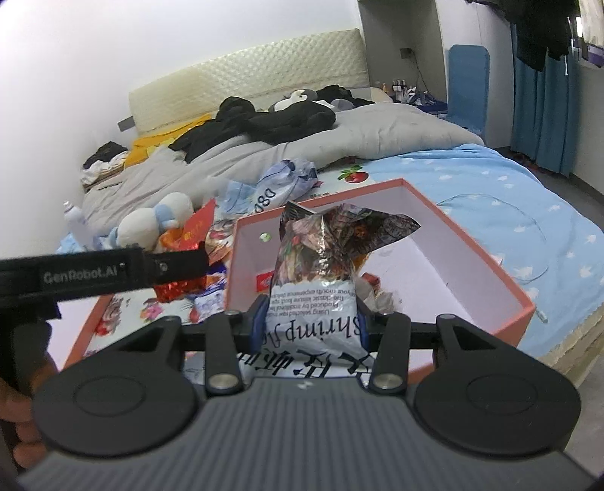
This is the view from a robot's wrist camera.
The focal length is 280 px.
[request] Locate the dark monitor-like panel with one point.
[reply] There isn't a dark monitor-like panel in this view.
[request] From the camera, how far is the shrimp snack bag?
[reply] 4.7 inches
[request] Give a pixel on a bed, and its distance along the optical axis in inches.
[reply] <510, 196>, 21.6 inches
[request] I want to know how far point <466, 186> is from the camera.
[reply] 24.6 inches
